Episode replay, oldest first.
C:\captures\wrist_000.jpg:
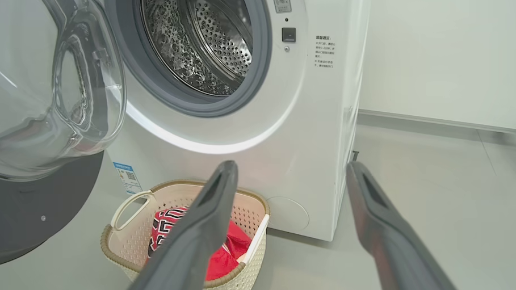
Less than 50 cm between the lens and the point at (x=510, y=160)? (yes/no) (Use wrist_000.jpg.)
No
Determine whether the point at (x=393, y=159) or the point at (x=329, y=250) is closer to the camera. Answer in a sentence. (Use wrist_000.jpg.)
Comparing the point at (x=393, y=159) and the point at (x=329, y=250), the smaller distance from the camera belongs to the point at (x=329, y=250).
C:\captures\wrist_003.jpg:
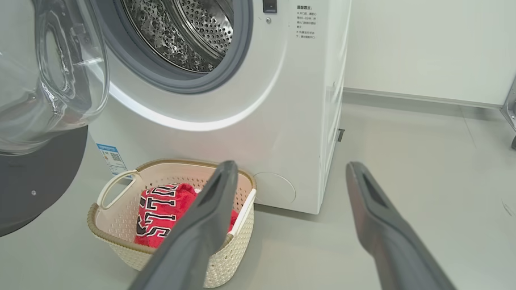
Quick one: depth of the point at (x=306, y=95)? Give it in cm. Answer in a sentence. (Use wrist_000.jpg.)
The image puts the point at (x=306, y=95) at a depth of 45.3 cm.
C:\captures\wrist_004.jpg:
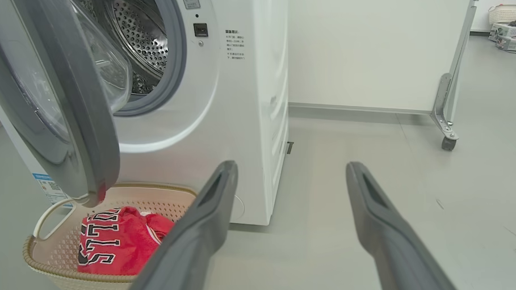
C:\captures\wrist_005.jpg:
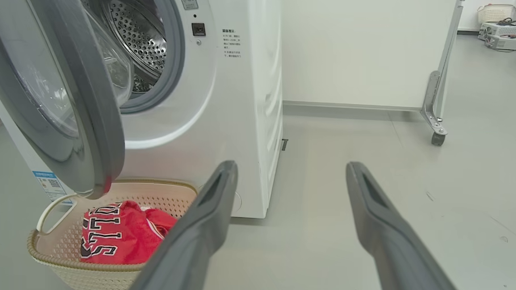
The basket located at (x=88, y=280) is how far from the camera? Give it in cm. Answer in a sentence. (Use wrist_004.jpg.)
The distance from the camera to the basket located at (x=88, y=280) is 44.7 cm.
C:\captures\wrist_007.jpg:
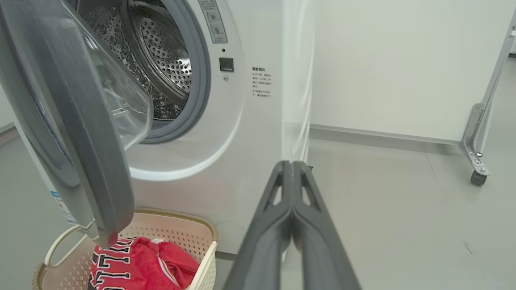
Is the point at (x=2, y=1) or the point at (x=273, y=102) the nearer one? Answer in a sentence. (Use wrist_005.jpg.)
Between the point at (x=2, y=1) and the point at (x=273, y=102), the one closer to the camera is the point at (x=2, y=1).
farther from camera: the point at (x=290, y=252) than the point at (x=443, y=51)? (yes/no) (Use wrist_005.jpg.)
No
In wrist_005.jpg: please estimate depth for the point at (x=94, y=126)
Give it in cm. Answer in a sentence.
The camera sees the point at (x=94, y=126) at a depth of 31.1 cm.
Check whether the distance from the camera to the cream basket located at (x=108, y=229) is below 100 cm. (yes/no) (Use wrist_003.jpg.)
Yes
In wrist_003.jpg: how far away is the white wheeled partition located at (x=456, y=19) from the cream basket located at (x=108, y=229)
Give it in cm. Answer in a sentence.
The distance separating the cream basket located at (x=108, y=229) and the white wheeled partition located at (x=456, y=19) is roughly 111.7 cm.
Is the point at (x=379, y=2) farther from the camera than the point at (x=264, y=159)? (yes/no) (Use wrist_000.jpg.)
Yes
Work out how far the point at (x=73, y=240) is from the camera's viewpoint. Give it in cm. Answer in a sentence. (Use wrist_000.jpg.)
The camera sees the point at (x=73, y=240) at a depth of 71.5 cm.
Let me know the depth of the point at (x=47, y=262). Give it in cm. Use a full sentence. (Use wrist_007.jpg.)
The camera's distance to the point at (x=47, y=262) comes out to 49.3 cm.
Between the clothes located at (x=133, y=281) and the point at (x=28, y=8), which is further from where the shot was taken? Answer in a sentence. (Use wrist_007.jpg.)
Checking the point at (x=28, y=8) against the clothes located at (x=133, y=281), the farther from the camera turns out to be the clothes located at (x=133, y=281).
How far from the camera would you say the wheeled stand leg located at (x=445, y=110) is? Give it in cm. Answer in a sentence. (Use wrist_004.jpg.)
The z-distance from the camera to the wheeled stand leg located at (x=445, y=110) is 102.7 cm.
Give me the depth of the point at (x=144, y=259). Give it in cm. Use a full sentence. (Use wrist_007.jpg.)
The camera's distance to the point at (x=144, y=259) comes out to 51.7 cm.
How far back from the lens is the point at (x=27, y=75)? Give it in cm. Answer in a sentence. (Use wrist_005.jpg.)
The image puts the point at (x=27, y=75) at a depth of 57.2 cm.
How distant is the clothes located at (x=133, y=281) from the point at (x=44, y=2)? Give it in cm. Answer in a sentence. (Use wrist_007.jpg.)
The 3D distance between the point at (x=44, y=2) and the clothes located at (x=133, y=281) comes to 44.9 cm.
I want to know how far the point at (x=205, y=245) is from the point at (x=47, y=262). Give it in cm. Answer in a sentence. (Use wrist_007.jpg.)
A string stretched from the point at (x=205, y=245) to the point at (x=47, y=262) would measure 27.4 cm.
